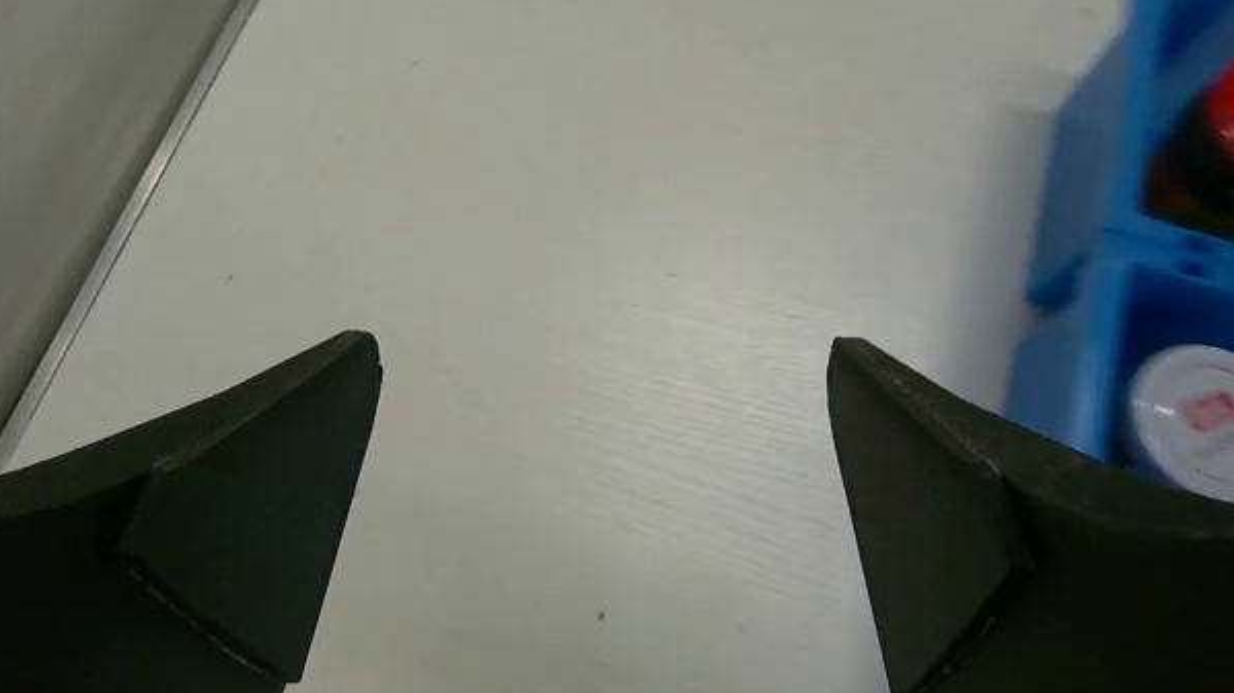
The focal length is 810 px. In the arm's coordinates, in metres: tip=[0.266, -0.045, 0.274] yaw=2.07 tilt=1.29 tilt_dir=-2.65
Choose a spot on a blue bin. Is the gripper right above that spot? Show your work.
Blue bin: at (1200, 13)
Spot straight below the gripper: (612, 510)
Offset right in the image ≈ 0.279 m
Offset up in the image ≈ 0.218 m
Image right, in the arm's axes = (cos(yaw), sin(yaw)) = (cos(2.07), sin(2.07)) = (-0.479, 0.878)
Image up, in the arm's axes = (-sin(yaw), cos(yaw)) = (-0.878, -0.479)
Move = offset right × image right + offset up × image up = 0.279 × (-0.479, 0.878) + 0.218 × (-0.878, -0.479) = (-0.325, 0.141) m
Target = tip + move = (0.266, -0.045) + (-0.325, 0.141) = (-0.059, 0.096) m
Length of the move = √((-0.325)² + 0.141²) = 0.354 m
Lined up (within 0.02 m)? 0.354 ≥ 0.02, so no
